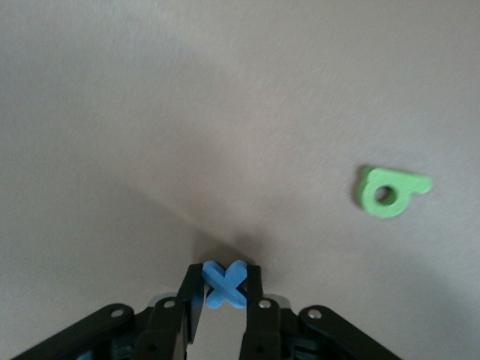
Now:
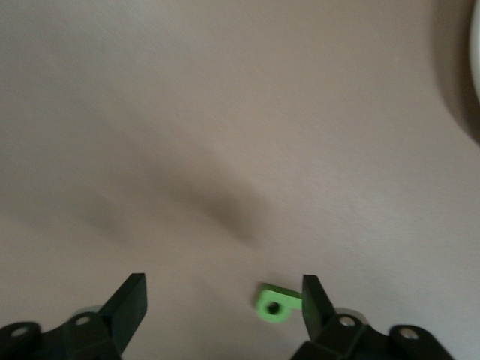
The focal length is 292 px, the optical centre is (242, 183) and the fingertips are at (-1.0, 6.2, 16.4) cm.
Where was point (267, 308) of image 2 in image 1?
[378, 198]
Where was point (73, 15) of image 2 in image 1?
out of view
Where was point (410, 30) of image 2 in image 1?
out of view
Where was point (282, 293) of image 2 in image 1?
[392, 172]
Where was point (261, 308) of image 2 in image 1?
[370, 200]
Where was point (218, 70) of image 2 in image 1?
out of view
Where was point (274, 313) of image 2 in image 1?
[389, 203]
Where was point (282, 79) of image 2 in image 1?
out of view
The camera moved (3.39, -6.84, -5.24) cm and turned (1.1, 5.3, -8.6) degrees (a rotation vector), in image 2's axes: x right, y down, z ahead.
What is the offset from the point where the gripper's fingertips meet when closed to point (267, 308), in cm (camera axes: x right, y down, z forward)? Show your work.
Same point in image 1: (378, 198)
Lens distortion: small
Without the rotation = (378, 198) rotated by (-1.1, -5.3, 8.6) degrees = (343, 220)
Disparity in y = 220 - 308 = -88 px
Pixels from centre = 220 - 183 = 37 px
Depth = (focal length × move down - pixels from centre × move ahead) / disparity = (292 × (-6.84) - 37 × (-5.24)) / (-88) = (-1997.28 - (-193.88)) / (-88) = -1803.4 / (-88) = 20.5 cm
Right of the camera = (x - centre x) × depth / focal length = (267 - 242) × 20.5 / 292 = 1.8 cm
Down from the camera = (y - centre y) × depth / focal length = (308 - 183) × 20.5 / 292 = 8.8 cm
From the fingertips = (right, down, depth) - fingertips = (1.8, 8.8, 20.5) - (-1.0, 6.2, 16.4) = (2.8, 2.6, 4.1) cm
Is that point where the fingertips would close? no
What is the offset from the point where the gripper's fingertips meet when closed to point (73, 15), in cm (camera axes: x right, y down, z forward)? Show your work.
Same point in image 1: out of view, so can't triangulate
Estimated depth ≈ 17.0 cm
Right of the camera = (x - centre x) × depth / focal length = (73 - 242) × 17.0 / 292 = -9.8 cm
Down from the camera = (y - centre y) × depth / focal length = (15 - 183) × 17.0 / 292 = -9.8 cm
From the fingertips = (right, down, depth) - fingertips = (-9.8, -9.8, 17.0) - (-1.0, 6.2, 16.4) = (-8.8, -16.0, 0.6) cm
Is that point where the fingertips would close? no
